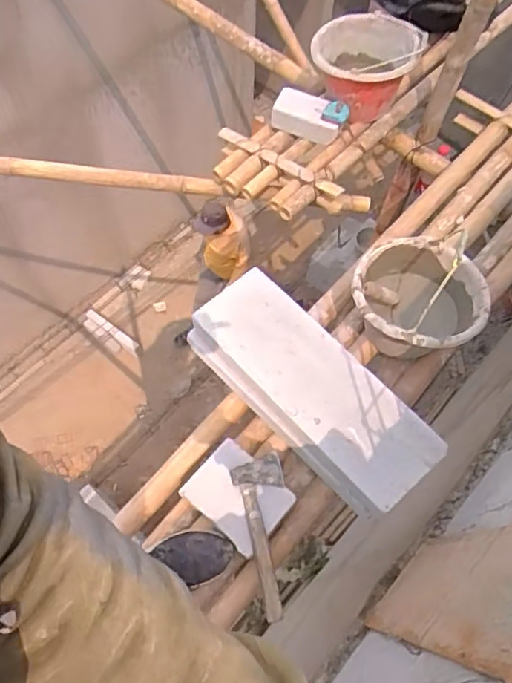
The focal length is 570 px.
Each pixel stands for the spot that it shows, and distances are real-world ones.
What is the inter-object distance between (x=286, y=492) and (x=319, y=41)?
1.355m

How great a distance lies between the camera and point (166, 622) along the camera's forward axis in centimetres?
29.9

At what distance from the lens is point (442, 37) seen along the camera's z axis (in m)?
1.864

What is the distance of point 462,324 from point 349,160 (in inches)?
26.59

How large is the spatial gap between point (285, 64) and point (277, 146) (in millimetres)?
440

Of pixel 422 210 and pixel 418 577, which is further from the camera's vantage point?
pixel 422 210

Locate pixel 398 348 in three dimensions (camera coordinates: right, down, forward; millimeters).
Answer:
(344, 17, 1396)

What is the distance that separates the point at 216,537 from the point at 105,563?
99.7 cm

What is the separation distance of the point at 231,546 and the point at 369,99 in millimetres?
1321

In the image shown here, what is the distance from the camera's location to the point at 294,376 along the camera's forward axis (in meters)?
1.265

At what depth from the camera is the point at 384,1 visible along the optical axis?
197.9 centimetres

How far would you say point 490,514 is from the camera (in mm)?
1133

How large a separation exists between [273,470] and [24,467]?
98.3cm

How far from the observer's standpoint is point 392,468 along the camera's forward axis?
3.791 feet

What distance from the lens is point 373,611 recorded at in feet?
4.232

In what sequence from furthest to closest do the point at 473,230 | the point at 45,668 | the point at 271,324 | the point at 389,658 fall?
the point at 473,230 → the point at 271,324 → the point at 389,658 → the point at 45,668

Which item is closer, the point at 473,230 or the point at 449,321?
the point at 449,321

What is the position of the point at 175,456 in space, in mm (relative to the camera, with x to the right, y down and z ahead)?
(-192, 276, 1366)

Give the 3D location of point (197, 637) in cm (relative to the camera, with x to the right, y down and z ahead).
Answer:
(-3.1, 15.5, 29.9)

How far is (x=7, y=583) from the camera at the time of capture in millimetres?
258

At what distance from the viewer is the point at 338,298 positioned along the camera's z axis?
151.5cm

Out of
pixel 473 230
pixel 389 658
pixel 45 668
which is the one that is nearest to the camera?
pixel 45 668

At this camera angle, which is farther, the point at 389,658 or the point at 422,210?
the point at 422,210
